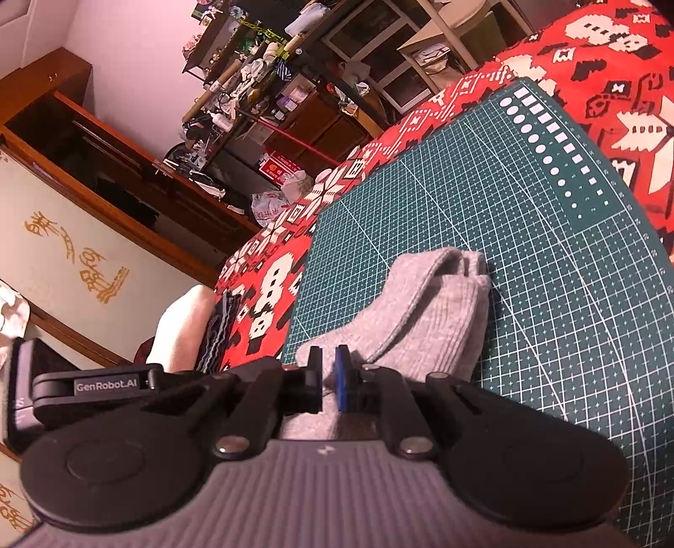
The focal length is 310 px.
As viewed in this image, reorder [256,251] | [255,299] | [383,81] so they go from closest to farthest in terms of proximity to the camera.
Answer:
[255,299], [256,251], [383,81]

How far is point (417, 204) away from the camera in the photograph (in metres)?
0.239

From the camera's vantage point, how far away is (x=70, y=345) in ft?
3.956

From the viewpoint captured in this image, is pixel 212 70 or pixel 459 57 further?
pixel 212 70

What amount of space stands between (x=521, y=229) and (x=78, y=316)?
1838mm

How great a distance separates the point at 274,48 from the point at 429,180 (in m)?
1.686

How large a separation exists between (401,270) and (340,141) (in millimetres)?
1707

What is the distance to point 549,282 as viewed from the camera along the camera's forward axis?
0.120 meters

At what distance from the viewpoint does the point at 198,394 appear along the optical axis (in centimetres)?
7.5

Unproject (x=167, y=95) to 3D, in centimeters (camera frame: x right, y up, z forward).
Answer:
(-118.5, 138.2, 186.6)

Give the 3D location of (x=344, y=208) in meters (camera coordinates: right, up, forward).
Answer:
(0.022, 0.076, 0.339)

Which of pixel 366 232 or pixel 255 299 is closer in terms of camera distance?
pixel 366 232

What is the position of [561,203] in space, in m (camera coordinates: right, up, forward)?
(0.129, 0.040, 0.130)

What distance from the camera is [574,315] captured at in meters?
0.102

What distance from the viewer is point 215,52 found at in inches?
63.56

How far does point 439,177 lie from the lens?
232 mm

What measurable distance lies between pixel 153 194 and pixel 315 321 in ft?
9.547

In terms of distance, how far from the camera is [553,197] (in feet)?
0.446

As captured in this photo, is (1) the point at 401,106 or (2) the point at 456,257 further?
(1) the point at 401,106

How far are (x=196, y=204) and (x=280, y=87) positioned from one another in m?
1.237

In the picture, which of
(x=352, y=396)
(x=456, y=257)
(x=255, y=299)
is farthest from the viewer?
(x=255, y=299)

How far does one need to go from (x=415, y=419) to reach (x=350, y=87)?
1594mm

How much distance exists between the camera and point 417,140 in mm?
293
